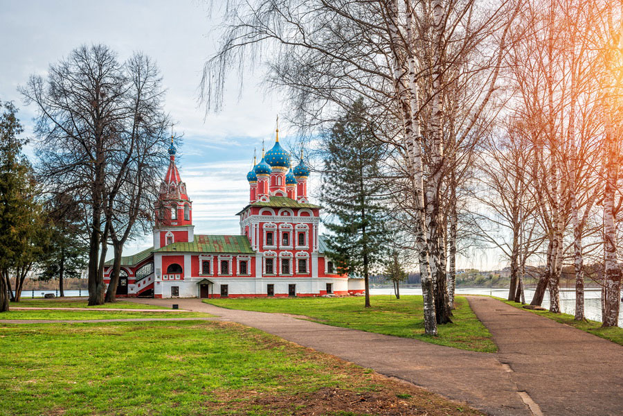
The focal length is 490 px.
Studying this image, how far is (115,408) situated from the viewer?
6250 mm

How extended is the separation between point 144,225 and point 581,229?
23577mm

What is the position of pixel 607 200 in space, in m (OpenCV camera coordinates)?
(8.83, -0.24, 14.62)

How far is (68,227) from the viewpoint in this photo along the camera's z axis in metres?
28.8

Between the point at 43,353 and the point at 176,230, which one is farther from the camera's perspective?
the point at 176,230

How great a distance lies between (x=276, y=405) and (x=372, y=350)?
4.80m

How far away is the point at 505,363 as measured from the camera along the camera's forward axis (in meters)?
8.94

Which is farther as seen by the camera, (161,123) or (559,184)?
(161,123)

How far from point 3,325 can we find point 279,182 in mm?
36999

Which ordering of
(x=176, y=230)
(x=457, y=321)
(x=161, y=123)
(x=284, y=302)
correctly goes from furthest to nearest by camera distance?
(x=176, y=230)
(x=284, y=302)
(x=161, y=123)
(x=457, y=321)

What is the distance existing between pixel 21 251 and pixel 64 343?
473 inches

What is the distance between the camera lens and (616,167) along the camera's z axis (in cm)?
1408

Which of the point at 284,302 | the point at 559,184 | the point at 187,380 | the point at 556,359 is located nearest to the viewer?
the point at 187,380

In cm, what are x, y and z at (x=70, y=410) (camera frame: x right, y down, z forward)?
(-303, 255, 616)

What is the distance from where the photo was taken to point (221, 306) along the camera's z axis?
1224 inches

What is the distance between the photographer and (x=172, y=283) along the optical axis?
144ft

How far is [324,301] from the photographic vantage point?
37.9 metres

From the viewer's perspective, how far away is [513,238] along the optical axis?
29.9m

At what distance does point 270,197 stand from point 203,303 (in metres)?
16.9

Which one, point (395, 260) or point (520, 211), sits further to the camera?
point (395, 260)

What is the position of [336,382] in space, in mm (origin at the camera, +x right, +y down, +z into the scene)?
(373, 2571, 7238)

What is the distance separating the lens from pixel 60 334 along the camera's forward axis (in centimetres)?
1408

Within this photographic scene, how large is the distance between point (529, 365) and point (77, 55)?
28.2 m
